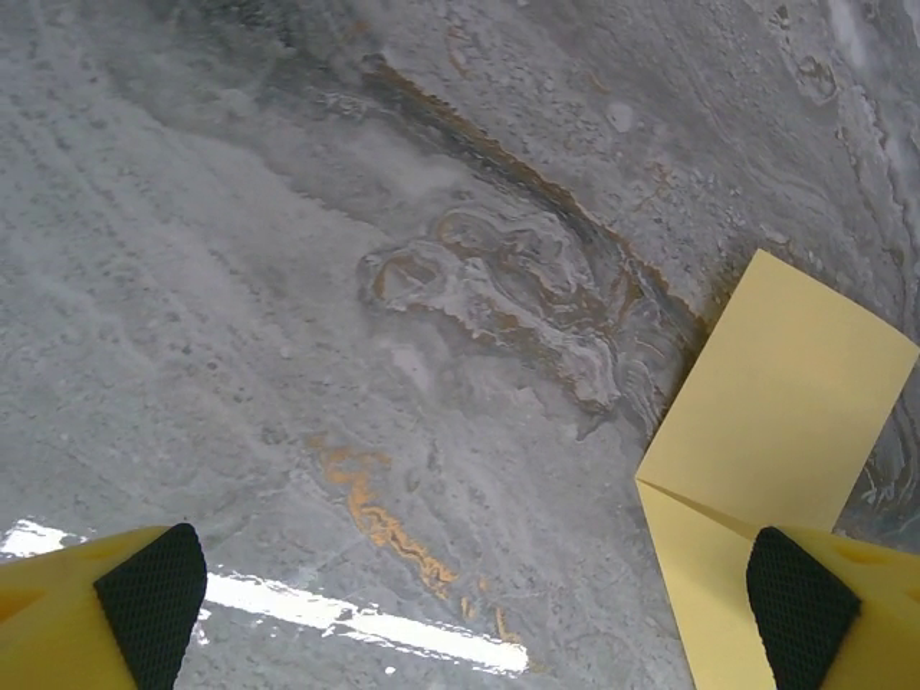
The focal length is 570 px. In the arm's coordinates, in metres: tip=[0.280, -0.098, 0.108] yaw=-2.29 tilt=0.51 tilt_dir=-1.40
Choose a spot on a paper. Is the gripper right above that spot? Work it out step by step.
Paper: at (765, 439)
Spot straight below the gripper: (376, 438)
Error right in the image ≈ 0.156 m
Error up in the image ≈ -0.011 m
Image right, in the arm's axes = (cos(yaw), sin(yaw)) = (cos(-2.29), sin(-2.29)) = (-0.659, -0.752)
Image up, in the arm's axes = (-sin(yaw), cos(yaw)) = (0.752, -0.659)
Move = error right × image right + error up × image up = 0.156 × (-0.659, -0.752) + (-0.011) × (0.752, -0.659) = (-0.111, -0.110) m
New position = tip + move = (0.280, -0.098) + (-0.111, -0.110) = (0.169, -0.208) m
Distance to move = √((-0.111)² + (-0.110)²) = 0.156 m
Lined up (within 0.02 m)? 0.156 ≥ 0.02, so no
